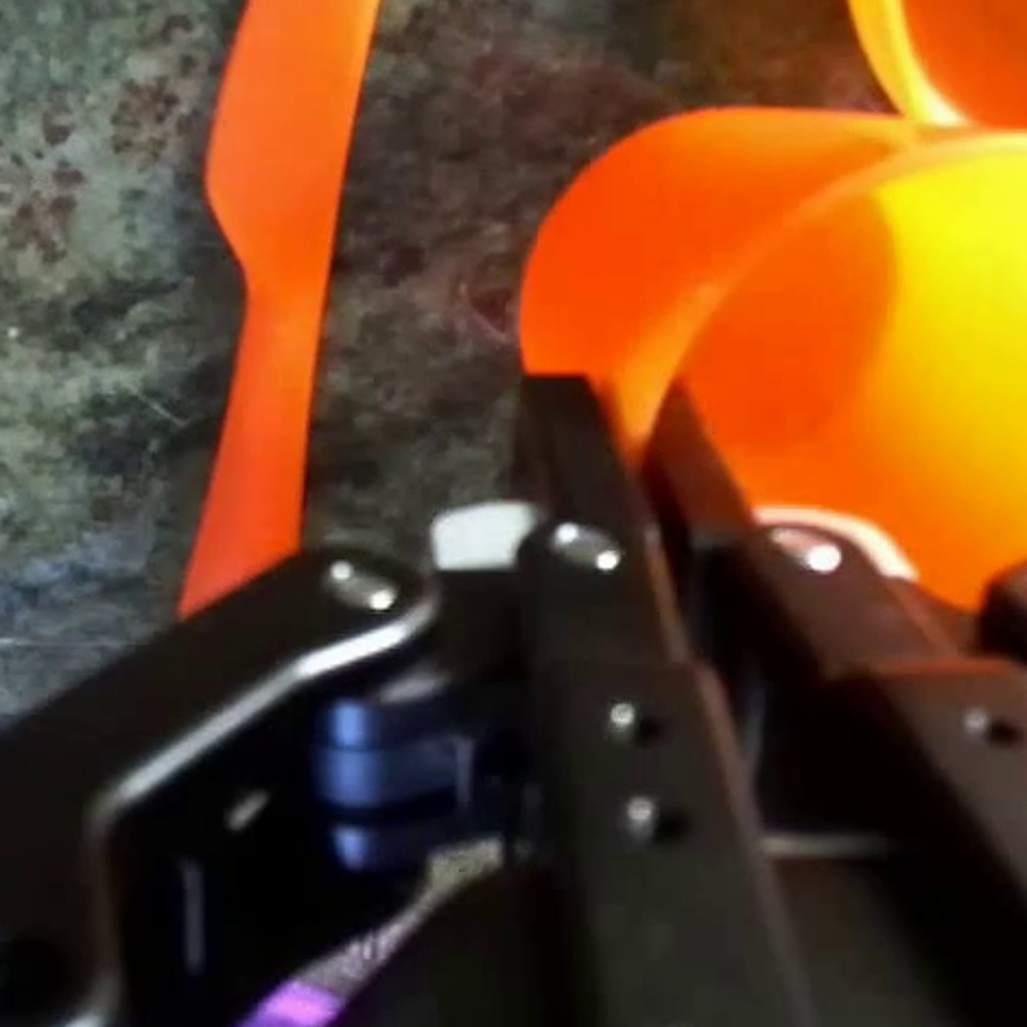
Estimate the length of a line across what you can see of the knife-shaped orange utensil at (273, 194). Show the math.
Physical size: about 2.3 cm
Endpoints: (204, 182), (339, 206)
Size in pixels = sqrt((339 - 204)^2 + (206 - 182)^2) = 137 px
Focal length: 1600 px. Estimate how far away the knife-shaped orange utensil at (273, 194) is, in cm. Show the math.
Depth = focal length * physical size / size in pixels = 1600 * 2.3 / 137 = 26.9 cm
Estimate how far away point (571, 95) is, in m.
0.267
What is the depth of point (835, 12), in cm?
26.8
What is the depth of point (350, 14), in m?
0.259
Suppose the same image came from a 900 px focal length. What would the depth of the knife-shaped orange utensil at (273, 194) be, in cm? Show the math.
Depth = focal length * physical size / size in pixels = 900 * 2.3 / 137 = 15.1 cm
